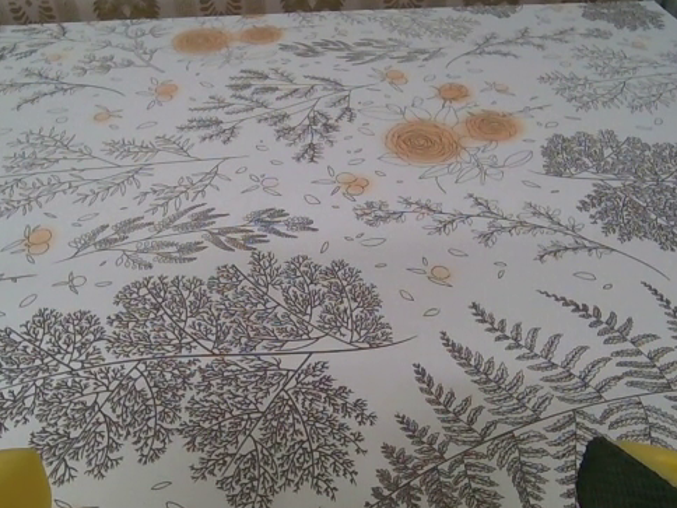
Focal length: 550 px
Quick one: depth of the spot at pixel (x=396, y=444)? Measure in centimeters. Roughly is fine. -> Estimated at 18 centimeters.
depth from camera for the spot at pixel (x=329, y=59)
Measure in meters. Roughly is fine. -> Looks like 0.36 meters.
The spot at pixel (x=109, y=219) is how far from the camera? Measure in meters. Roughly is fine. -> It's 0.25 meters away.
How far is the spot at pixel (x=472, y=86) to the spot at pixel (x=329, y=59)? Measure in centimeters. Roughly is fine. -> I get 9 centimeters.
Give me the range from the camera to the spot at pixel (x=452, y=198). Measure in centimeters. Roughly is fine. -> It's about 26 centimeters away.
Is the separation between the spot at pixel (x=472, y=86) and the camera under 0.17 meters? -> no
